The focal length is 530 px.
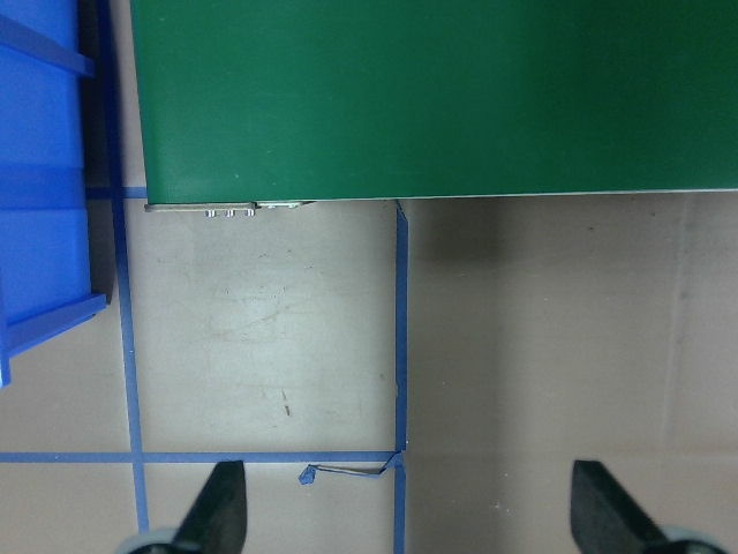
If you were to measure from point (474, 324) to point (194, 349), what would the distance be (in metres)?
0.25

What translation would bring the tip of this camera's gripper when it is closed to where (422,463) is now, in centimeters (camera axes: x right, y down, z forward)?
(3.3, 11.6, 33.6)

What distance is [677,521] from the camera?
50.4 centimetres

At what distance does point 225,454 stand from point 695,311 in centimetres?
44.5

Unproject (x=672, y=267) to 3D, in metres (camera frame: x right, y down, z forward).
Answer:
(0.260, -0.008, 0.464)

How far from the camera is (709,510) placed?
0.50 meters

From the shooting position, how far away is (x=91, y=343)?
0.48m

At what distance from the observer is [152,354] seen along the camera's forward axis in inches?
18.96

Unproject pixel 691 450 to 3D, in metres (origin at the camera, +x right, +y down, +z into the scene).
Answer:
(0.294, 0.162, 0.492)

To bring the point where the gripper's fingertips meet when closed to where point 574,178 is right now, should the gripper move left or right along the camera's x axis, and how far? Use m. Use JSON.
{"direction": "right", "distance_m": 0.133}

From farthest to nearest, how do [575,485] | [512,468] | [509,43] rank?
1. [512,468]
2. [509,43]
3. [575,485]

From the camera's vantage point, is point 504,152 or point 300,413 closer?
point 504,152

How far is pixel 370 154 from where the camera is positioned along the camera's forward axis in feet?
1.25

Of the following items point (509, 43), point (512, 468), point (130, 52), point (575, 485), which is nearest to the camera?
point (575, 485)

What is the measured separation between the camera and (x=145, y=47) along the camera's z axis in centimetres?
36.7

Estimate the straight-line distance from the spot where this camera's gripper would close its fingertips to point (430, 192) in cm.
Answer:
25.6

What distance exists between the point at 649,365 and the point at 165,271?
43.9cm

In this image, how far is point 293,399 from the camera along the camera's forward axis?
488 millimetres

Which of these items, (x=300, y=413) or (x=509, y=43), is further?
(x=300, y=413)

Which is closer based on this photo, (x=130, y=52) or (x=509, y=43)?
(x=509, y=43)

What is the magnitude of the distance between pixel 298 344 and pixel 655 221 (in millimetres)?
329

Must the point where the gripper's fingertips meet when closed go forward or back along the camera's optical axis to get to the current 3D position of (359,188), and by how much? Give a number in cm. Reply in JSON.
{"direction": "forward", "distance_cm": 22.4}

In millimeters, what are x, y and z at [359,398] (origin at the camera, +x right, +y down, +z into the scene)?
(-14, 112, 487)

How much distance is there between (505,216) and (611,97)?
0.12m

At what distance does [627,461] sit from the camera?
19.45 inches

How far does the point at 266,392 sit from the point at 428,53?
31.6 centimetres

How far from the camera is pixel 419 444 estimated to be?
0.49 metres
